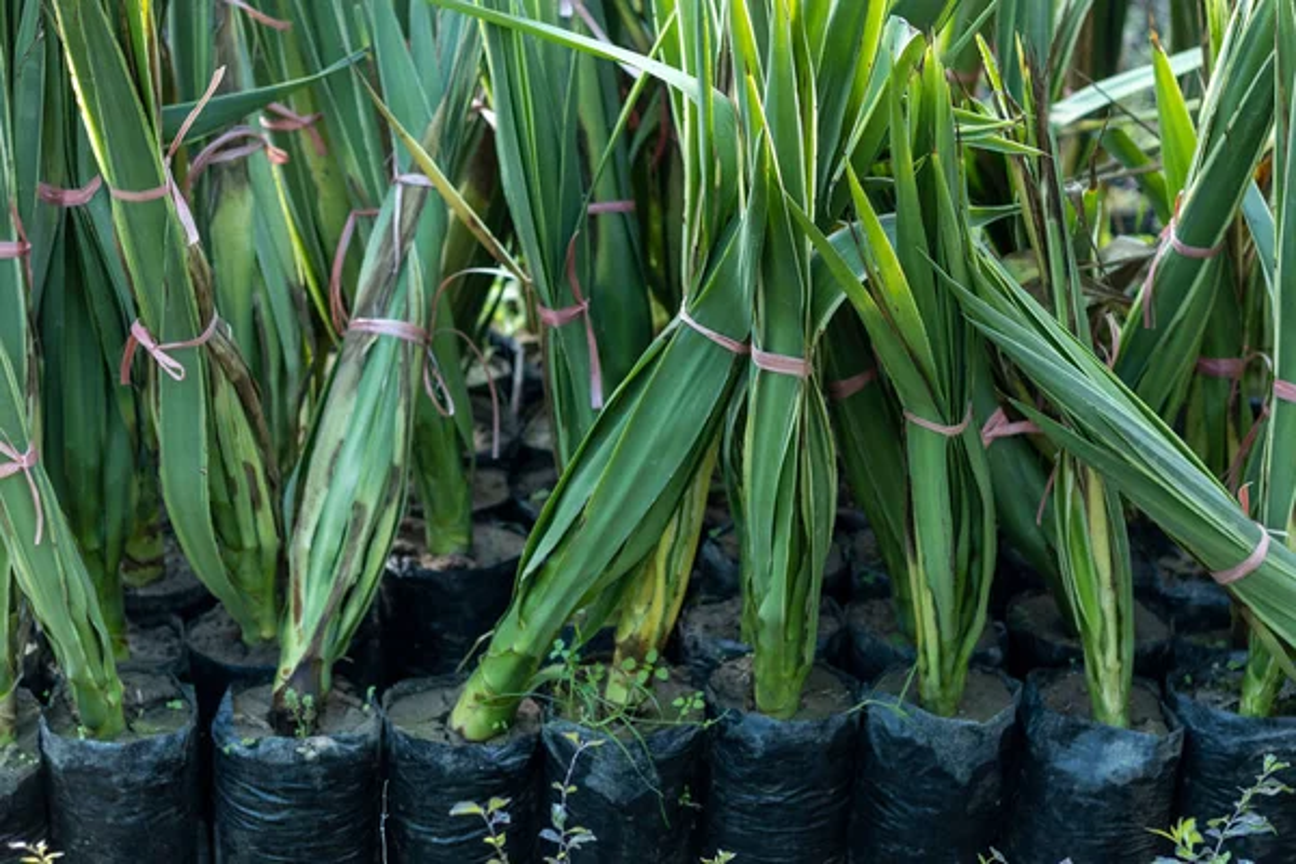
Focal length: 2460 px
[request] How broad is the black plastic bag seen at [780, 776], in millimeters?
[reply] 109 mm
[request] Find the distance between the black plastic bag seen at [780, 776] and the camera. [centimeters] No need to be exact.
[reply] About 189 cm from the camera.
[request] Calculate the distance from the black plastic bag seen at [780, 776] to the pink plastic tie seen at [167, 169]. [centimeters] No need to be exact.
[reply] About 65 cm apart.
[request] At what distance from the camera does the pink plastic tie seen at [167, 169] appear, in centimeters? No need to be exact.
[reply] Maybe 179 cm.
